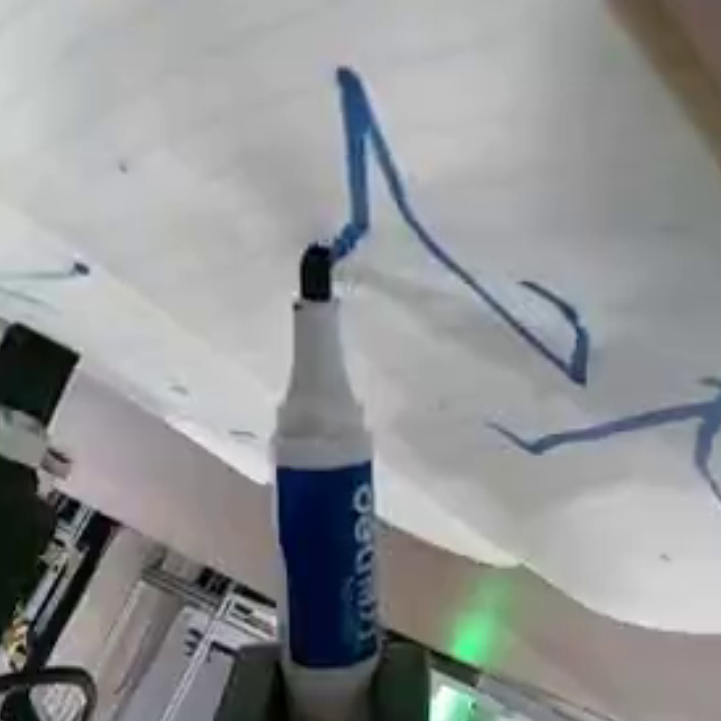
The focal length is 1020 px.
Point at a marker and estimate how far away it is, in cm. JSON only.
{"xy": [324, 453], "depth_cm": 13.2}
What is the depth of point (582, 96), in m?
0.087
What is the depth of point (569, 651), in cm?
47.7
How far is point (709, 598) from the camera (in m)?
0.206
